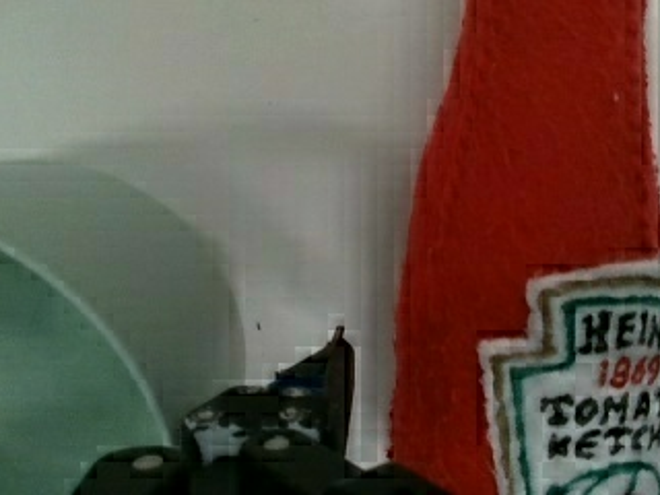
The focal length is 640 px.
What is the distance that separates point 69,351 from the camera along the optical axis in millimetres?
206

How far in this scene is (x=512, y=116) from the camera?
0.158 meters

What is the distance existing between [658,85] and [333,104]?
9.4 centimetres

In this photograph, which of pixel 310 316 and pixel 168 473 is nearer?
pixel 168 473

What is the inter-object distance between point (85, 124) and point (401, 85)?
94mm

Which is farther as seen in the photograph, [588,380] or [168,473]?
[588,380]

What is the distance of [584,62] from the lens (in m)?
0.154

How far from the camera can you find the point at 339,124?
7.43 inches

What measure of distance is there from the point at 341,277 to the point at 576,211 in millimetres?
74

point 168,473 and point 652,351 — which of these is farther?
point 652,351

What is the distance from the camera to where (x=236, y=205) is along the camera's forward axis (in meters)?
0.195

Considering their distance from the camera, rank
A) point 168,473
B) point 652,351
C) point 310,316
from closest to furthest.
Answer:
point 168,473 < point 652,351 < point 310,316

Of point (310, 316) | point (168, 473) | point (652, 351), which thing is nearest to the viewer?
point (168, 473)

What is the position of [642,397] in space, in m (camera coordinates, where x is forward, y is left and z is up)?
(0.144, -0.073, -0.035)

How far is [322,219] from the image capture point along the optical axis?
19.4cm

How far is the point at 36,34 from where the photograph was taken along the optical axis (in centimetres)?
19.2

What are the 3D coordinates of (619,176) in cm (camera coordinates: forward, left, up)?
(15.4, -7.3, 1.8)

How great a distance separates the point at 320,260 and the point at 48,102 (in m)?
0.093

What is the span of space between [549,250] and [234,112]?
9.9 cm

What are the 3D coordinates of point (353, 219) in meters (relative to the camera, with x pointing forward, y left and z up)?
(0.194, -0.007, 0.009)

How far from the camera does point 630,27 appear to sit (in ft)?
0.500

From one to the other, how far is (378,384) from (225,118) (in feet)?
0.315

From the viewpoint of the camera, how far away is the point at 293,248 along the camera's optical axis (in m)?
0.197
